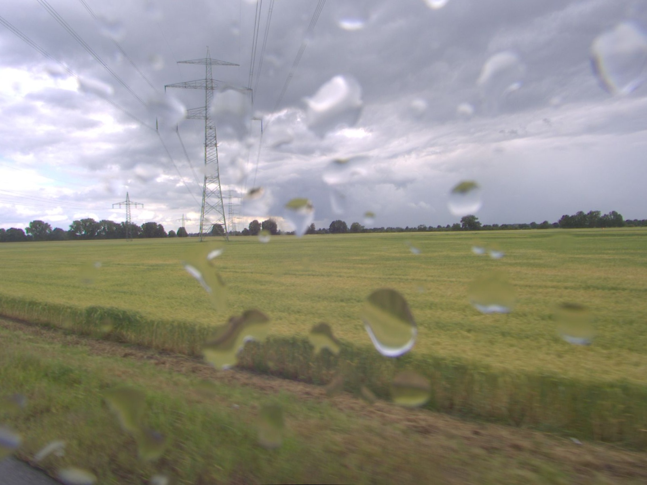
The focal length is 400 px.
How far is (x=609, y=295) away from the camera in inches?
531

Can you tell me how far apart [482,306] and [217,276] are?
567 inches

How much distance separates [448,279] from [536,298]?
5.73 m

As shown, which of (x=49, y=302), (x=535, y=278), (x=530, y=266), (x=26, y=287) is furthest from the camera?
(x=530, y=266)

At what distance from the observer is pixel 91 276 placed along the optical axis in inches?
827

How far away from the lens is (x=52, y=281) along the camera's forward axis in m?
17.5

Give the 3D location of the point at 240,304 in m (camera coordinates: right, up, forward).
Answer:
(-2.37, -1.72, 11.22)

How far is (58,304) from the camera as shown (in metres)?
10.8

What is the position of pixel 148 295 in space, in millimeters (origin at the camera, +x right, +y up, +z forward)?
(-5997, -1740, 13270)

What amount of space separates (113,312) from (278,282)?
8.49 meters

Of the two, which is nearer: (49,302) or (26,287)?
(49,302)

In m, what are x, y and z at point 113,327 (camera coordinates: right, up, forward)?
(-5.01, -1.94, 9.19)

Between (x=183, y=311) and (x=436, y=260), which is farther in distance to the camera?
(x=436, y=260)

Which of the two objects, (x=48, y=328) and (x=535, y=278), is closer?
(x=48, y=328)

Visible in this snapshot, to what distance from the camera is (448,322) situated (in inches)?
347

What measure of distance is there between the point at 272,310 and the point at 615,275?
59.3 feet

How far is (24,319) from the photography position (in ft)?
36.9

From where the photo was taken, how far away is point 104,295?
12.9 m

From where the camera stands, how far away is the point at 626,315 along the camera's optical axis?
9877mm

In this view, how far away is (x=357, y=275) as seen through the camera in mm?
20451

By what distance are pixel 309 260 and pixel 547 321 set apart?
84.5 ft

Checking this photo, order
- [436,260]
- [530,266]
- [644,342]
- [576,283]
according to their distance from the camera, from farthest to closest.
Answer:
1. [436,260]
2. [530,266]
3. [576,283]
4. [644,342]

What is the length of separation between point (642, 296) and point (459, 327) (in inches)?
353
